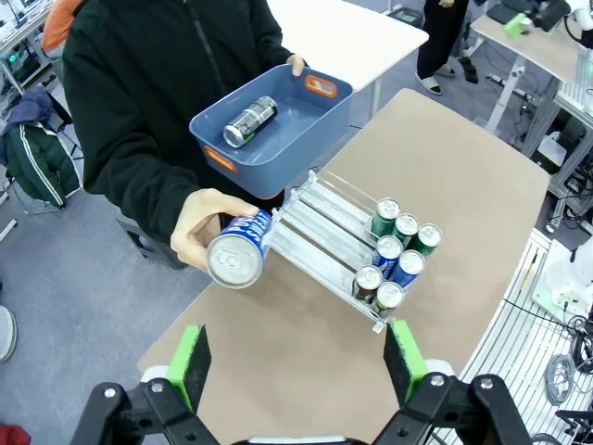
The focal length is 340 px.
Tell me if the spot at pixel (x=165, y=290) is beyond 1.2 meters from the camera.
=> yes
